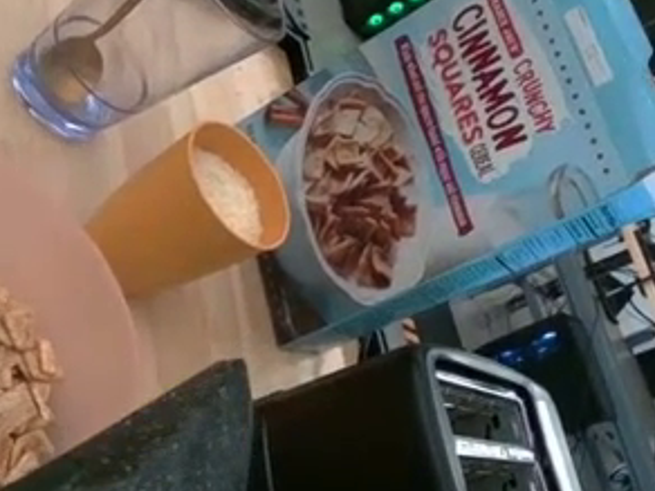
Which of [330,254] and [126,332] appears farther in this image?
[330,254]

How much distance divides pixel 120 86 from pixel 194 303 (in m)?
0.141

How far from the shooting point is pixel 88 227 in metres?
0.440

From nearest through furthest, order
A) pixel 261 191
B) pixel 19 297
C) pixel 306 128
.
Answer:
pixel 19 297, pixel 261 191, pixel 306 128

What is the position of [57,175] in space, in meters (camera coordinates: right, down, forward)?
(-0.152, -0.039, 0.456)

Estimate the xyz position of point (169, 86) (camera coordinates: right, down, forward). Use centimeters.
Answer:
(-8.8, -9.1, 44.9)

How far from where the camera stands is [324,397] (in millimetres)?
404

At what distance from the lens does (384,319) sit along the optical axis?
21.39 inches

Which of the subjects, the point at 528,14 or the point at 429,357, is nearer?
the point at 429,357

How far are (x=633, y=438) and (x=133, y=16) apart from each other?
9.592 feet

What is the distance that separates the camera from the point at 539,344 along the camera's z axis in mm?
2952

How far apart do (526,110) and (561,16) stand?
65 millimetres

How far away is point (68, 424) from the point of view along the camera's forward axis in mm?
335

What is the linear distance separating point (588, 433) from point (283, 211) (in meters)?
3.042

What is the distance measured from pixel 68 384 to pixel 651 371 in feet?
10.775

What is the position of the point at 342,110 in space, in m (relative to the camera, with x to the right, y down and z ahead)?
(0.013, -0.101, 0.563)

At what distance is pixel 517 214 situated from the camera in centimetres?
46.4

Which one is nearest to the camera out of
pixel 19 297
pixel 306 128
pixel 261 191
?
pixel 19 297

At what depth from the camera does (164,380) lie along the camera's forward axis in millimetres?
447

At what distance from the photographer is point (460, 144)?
49.7 cm

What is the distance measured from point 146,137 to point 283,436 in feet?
0.788

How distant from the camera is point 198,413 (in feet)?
0.272

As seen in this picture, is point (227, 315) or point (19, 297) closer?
point (19, 297)
